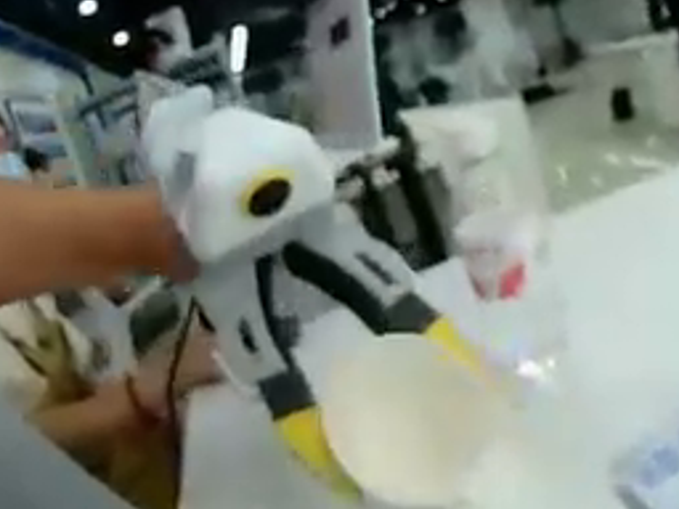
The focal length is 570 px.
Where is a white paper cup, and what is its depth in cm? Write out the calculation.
Pixel: (415, 417)
Endpoints: (327, 377), (479, 463)
Span in the image = √((479 - 327)² + (463 - 377)²) = 175 px
Real span ≈ 7.2 cm
Depth = focal length × real span / span in the image = 570 × 7.2 / 175 = 23.5 cm
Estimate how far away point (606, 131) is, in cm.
465.1
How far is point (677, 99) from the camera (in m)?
3.816
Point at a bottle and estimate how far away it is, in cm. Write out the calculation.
Pixel: (497, 213)
Endpoints: (460, 256), (546, 241)
Span in the image = √((546 - 460)² + (256 - 241)²) = 87 px
Real span ≈ 5.8 cm
Depth = focal length × real span / span in the image = 570 × 5.8 / 87 = 38.0 cm
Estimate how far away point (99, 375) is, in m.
0.877
